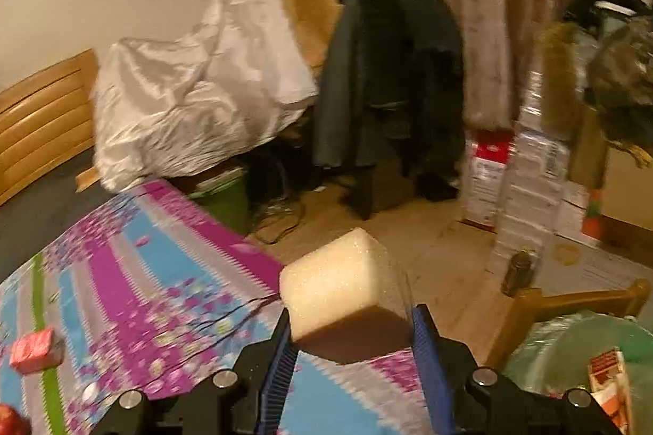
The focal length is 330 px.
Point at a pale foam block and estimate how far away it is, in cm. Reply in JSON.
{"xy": [346, 294], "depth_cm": 10.2}
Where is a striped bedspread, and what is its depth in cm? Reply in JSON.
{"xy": [151, 302], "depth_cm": 43.5}
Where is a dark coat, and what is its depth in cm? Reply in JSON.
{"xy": [386, 68], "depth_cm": 98.8}
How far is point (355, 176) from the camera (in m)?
1.480
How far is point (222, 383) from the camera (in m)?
0.073
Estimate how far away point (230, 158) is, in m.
1.194
